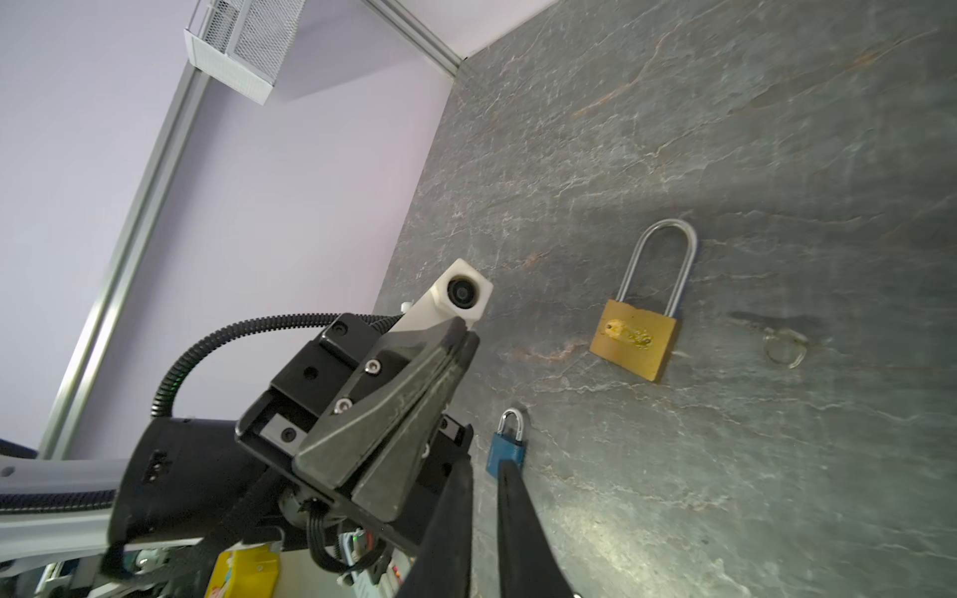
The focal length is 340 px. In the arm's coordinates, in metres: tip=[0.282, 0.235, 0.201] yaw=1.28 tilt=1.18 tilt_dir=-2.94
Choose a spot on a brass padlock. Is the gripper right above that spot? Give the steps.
Brass padlock: at (634, 336)
Where the gripper would land: (715, 475)
Error right in the image ~ -0.024 m
Error up in the image ~ 0.087 m
Image right, in the arm's axes = (cos(yaw), sin(yaw)) = (cos(1.28), sin(1.28)) = (0.287, 0.958)
Image up, in the arm's axes = (-sin(yaw), cos(yaw)) = (-0.958, 0.287)
Move = error right * image right + error up * image up = -0.024 * (0.287, 0.958) + 0.087 * (-0.958, 0.287) = (-0.090, 0.002) m
New position = tip + move = (0.282, 0.235) + (-0.090, 0.002) = (0.192, 0.237) m
Distance to move = sqrt((-0.090)**2 + 0.002**2) = 0.090 m
Lined up (within 0.02 m)? 0.090 >= 0.02, so no
